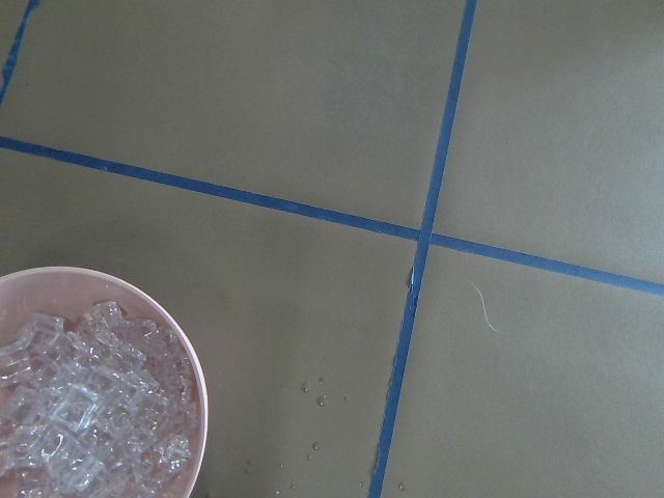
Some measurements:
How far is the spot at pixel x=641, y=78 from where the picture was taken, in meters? 0.457
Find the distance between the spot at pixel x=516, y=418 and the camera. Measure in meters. 0.403
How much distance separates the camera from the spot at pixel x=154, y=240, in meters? 0.416
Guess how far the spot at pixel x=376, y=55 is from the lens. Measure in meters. 0.450
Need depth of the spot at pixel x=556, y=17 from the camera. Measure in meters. 0.463
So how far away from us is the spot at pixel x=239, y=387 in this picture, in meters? 0.399
